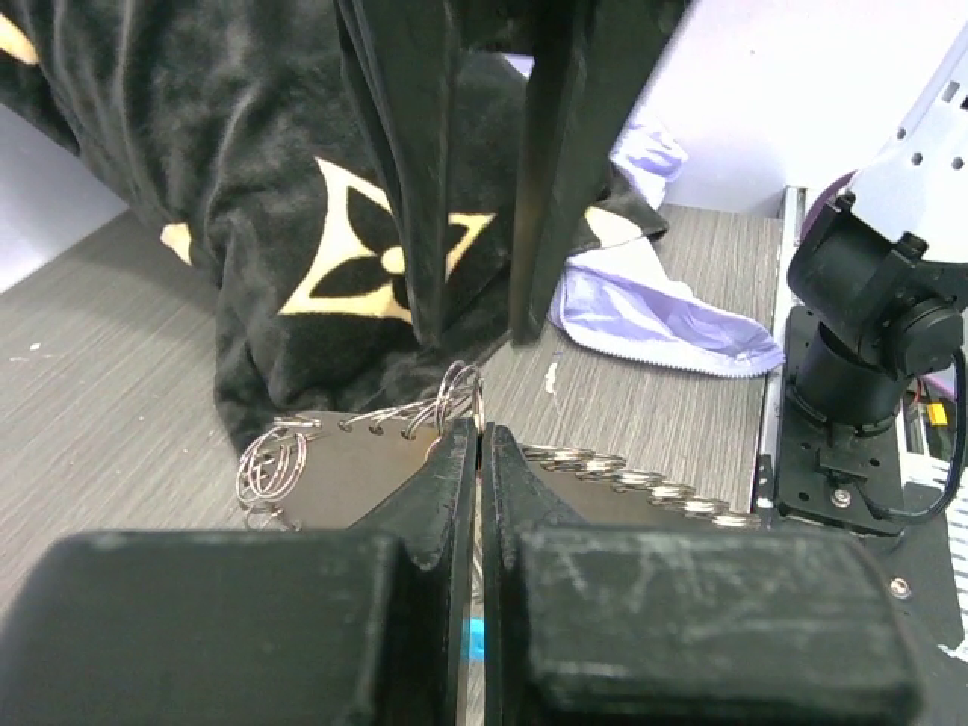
Prompt: What is the remaining forward travel for the fingers to reach the yellow tag at (935, 409) in centimeters? Roughly is fine. Reply in plain English.
Response: The yellow tag at (935, 409): 16 cm.

Prompt: Does reaching the yellow tag at (935, 409) mean moving the hand left or right? Reply in plain English.
Response: Right for the yellow tag at (935, 409).

